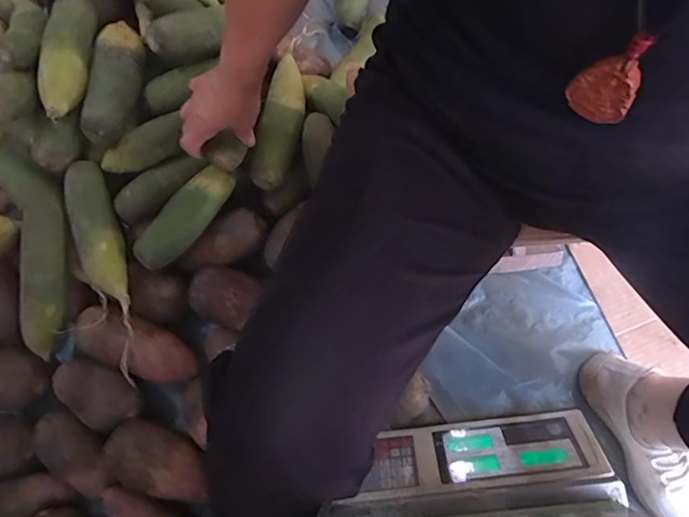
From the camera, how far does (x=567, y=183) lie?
0.332 metres

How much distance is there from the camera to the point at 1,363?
0.651m

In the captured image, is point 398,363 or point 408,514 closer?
point 398,363

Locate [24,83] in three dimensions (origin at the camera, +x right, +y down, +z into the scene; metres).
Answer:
(-0.410, -0.225, 0.634)

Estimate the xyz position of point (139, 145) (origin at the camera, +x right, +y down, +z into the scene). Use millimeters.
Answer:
(-272, -150, 648)

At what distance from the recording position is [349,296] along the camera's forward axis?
1.058ft

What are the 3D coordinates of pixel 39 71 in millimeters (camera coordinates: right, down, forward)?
(-385, -237, 624)

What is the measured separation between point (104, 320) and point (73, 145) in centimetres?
24.0

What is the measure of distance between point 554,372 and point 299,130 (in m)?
0.497

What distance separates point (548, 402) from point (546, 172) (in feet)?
1.357

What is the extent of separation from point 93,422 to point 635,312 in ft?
2.495

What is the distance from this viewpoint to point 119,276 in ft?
2.083

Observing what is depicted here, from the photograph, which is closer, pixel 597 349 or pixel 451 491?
pixel 451 491

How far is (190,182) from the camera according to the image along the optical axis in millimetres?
653

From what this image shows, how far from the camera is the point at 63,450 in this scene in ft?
2.039

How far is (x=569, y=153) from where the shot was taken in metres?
0.316

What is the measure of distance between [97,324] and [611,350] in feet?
2.311

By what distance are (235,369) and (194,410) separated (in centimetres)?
33.6

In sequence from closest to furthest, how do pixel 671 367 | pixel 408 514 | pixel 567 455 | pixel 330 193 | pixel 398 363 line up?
1. pixel 398 363
2. pixel 330 193
3. pixel 408 514
4. pixel 567 455
5. pixel 671 367

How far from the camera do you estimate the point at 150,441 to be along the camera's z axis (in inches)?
23.34

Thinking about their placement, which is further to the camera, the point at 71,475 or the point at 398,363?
the point at 71,475

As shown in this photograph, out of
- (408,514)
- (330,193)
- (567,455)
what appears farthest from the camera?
(567,455)

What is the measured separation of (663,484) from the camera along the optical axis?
0.537 meters
